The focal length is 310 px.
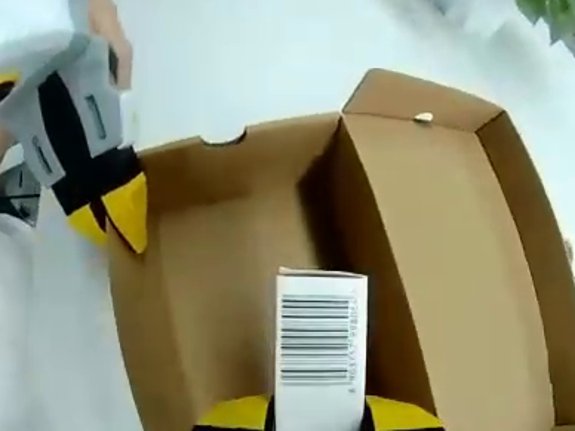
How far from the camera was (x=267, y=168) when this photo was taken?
0.23 m

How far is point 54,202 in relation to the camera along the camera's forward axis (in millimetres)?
258

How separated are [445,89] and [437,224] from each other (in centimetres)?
9.6

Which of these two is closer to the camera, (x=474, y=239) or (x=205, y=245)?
(x=474, y=239)

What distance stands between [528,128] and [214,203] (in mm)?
451

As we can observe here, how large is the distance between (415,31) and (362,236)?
40.4 centimetres

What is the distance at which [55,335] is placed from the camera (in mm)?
212

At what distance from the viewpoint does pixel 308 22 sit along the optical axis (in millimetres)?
379

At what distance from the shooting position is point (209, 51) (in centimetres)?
34.1

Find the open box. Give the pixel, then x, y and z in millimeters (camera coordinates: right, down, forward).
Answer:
(461, 268), at (112, 32, 176)

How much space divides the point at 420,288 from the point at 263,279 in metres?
0.12

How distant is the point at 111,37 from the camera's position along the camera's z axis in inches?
5.15

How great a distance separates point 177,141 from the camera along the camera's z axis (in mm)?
178

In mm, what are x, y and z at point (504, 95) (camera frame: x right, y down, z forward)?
(330, -203, 376)

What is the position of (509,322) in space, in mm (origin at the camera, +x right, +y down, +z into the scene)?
(160, 72, 174)

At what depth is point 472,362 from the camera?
0.15 meters

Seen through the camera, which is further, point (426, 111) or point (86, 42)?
point (426, 111)

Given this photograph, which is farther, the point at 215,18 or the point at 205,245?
the point at 215,18

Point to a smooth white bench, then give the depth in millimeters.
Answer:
[283,17], 381 millimeters
